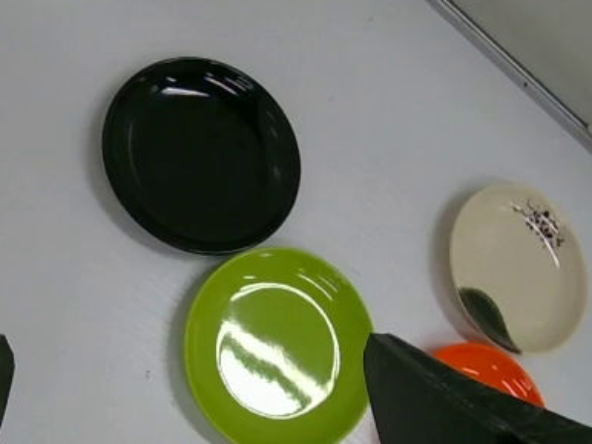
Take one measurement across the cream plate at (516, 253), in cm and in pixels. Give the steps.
Actual size: about 15.1 cm
Opposite edges: (478, 191), (556, 346)
Size in the image = sqrt((556 - 478)^2 + (346 - 191)^2) = 174 px
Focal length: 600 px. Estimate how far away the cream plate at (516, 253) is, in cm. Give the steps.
Distance = focal length * actual size / size in the image = 600 * 15.1 / 174 = 52.1 cm
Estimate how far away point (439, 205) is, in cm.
51.4
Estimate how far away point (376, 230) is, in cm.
48.8
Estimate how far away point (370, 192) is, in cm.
49.3
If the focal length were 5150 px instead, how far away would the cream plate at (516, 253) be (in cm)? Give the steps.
Distance = focal length * actual size / size in the image = 5150 * 15.1 / 174 = 446.9 cm
